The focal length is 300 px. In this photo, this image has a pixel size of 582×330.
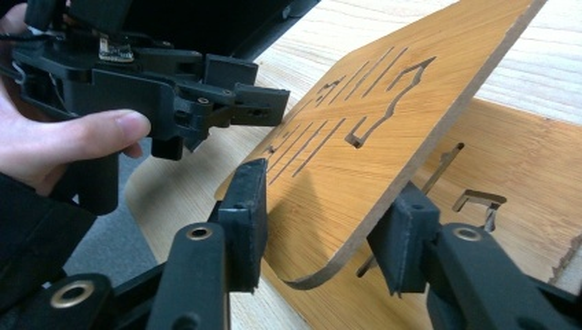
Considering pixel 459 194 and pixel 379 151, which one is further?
pixel 459 194

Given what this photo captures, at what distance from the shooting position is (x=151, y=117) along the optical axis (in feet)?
0.475

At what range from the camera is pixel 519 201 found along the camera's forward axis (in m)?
0.122

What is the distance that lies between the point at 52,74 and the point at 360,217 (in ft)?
0.467

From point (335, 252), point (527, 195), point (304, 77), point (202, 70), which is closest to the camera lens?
point (335, 252)

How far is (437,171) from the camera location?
141 millimetres

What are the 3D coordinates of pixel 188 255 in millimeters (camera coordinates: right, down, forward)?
(-21, 18, 61)

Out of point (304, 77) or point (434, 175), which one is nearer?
point (434, 175)

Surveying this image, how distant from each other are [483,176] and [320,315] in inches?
3.71

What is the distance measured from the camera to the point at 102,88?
13.2cm

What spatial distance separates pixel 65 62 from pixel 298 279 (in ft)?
0.436

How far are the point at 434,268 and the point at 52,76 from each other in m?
0.162

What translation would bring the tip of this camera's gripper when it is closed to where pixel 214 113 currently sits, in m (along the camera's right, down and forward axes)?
(-0.048, -0.033, 0.043)

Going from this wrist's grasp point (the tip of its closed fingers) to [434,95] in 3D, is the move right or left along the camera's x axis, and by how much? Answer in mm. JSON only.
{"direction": "right", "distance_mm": 31}

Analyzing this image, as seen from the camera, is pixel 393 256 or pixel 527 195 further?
pixel 527 195

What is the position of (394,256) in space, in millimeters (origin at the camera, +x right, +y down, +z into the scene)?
(26, 23, 74)

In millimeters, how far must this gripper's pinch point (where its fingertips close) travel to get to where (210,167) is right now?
124

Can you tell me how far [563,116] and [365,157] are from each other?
0.125 meters

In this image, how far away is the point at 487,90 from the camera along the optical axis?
0.544ft

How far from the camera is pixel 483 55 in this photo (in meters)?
0.077

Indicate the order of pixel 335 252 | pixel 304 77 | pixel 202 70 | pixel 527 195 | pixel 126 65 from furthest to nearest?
1. pixel 304 77
2. pixel 202 70
3. pixel 126 65
4. pixel 527 195
5. pixel 335 252

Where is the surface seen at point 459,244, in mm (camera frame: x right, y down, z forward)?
(35, 17, 62)

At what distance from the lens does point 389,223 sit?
0.076 meters

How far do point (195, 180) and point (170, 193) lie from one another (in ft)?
0.070

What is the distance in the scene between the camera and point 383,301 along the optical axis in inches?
4.73

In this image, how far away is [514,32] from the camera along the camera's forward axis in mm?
78

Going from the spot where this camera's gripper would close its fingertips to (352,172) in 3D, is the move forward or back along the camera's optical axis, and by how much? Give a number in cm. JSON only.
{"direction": "back", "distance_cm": 2.8}
